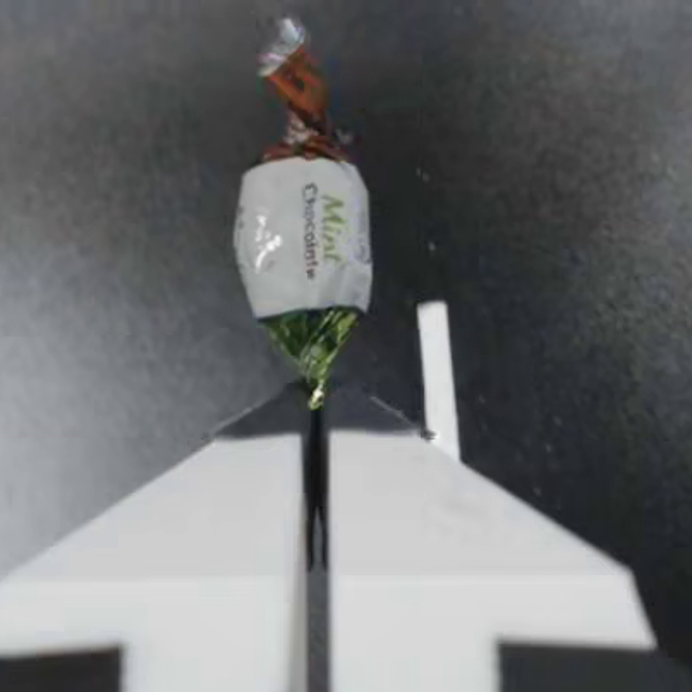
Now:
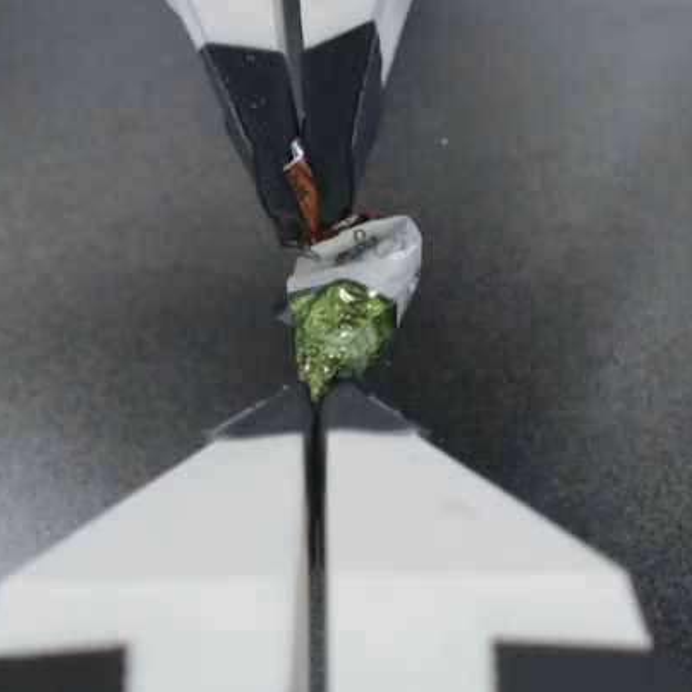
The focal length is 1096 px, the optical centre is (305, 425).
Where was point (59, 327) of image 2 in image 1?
[73, 132]
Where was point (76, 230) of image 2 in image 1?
[89, 24]
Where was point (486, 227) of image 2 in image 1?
[536, 25]
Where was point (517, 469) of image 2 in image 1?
[560, 294]
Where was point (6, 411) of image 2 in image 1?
[20, 224]
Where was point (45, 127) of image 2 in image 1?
out of view
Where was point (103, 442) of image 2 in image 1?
[125, 258]
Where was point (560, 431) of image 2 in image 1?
[607, 254]
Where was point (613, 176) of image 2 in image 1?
out of view
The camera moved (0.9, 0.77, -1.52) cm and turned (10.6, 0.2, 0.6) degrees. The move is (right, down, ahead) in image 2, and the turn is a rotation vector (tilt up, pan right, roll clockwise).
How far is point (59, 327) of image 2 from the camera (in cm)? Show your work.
In image 1: (73, 132)
Lens distortion: small
Without the rotation = (73, 132) rotated by (-10.6, -0.2, -0.6) degrees = (74, 344)
Disparity in y = 344 − 327 = 17 px
Pixels from centre = 344 − 425 = -81 px
Depth = (focal length × move down − pixels from centre × move ahead) ÷ disparity = (1096 × 0.77 − (-81) × (-1.52)) ÷ 17 = (843.92 − 123.12) ÷ 17 = 720.8 ÷ 17 = 42.4 cm
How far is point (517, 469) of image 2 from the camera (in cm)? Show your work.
In image 1: (560, 294)
Lens distortion: small
Without the rotation = (560, 294) rotated by (-10.6, -0.2, -0.6) degrees = (554, 495)
Disparity in x = 554 − 517 = 37 px
Pixels from centre = 554 − 305 = 249 px
Depth = (focal length × move right − pixels from centre × move ahead) ÷ disparity = (1096 × 0.9 − 249 × (-1.52)) ÷ 37 = (986.4 − (-378.48)) ÷ 37 = 1364.88 ÷ 37 = 36.9 cm
